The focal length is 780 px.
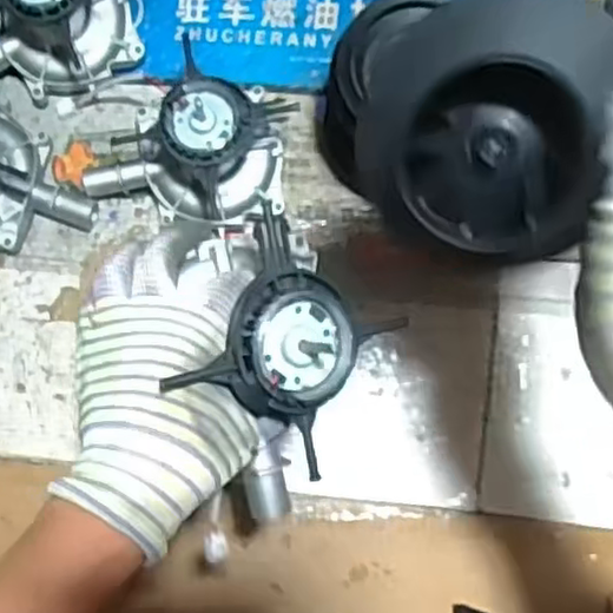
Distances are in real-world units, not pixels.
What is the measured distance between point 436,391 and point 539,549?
14.3cm

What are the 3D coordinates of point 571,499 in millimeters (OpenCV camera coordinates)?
(197, 147, 606)

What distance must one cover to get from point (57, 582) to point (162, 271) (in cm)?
15.4

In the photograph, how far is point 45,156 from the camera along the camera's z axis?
64.5 centimetres

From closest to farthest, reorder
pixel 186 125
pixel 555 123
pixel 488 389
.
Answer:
pixel 555 123 → pixel 186 125 → pixel 488 389

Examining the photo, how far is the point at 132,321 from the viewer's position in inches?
14.81

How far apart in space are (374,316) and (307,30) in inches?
9.55

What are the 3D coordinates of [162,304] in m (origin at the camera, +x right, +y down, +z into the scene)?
(-0.071, 0.000, 0.374)

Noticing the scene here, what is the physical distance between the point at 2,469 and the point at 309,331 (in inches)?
14.60

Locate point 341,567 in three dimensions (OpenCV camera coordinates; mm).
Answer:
(26, 205, 603)

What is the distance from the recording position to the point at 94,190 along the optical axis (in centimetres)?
61.9

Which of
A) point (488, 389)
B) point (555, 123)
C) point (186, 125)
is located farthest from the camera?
point (488, 389)

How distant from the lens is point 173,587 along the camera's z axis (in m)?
0.584

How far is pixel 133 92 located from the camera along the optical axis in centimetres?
66.4

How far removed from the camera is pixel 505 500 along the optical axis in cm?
61.4

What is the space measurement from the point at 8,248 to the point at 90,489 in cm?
33.2

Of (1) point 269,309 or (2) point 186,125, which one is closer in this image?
(1) point 269,309

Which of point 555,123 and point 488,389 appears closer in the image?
point 555,123

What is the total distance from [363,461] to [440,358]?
0.101m

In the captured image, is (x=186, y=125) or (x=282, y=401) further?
(x=186, y=125)

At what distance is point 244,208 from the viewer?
622mm

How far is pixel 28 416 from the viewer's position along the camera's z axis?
2.029 ft

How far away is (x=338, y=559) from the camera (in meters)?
0.604
